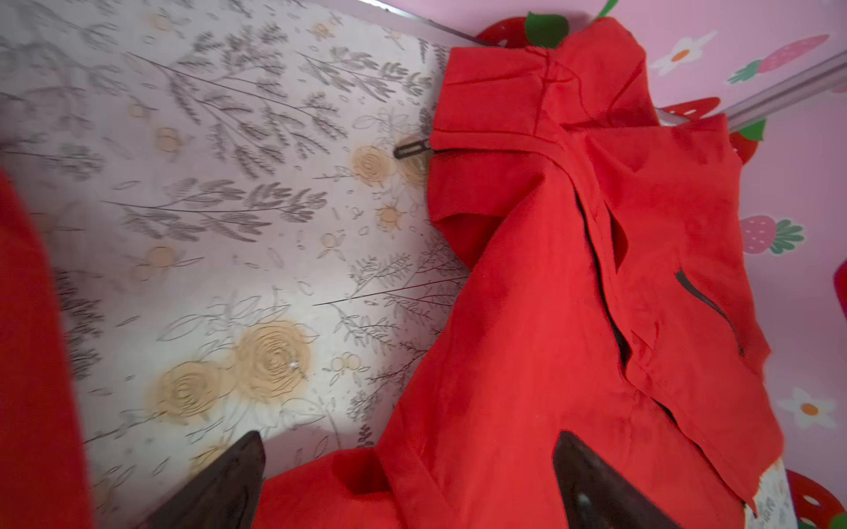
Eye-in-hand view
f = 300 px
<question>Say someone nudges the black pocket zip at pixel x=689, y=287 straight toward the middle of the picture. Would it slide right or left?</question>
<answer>left</answer>
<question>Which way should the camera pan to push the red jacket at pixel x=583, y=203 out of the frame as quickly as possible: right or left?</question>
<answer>left</answer>
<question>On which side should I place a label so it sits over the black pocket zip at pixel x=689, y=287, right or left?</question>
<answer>right</answer>
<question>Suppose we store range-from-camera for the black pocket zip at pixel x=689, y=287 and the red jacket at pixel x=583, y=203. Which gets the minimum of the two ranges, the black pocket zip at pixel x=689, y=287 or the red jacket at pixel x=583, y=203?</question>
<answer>the red jacket</answer>
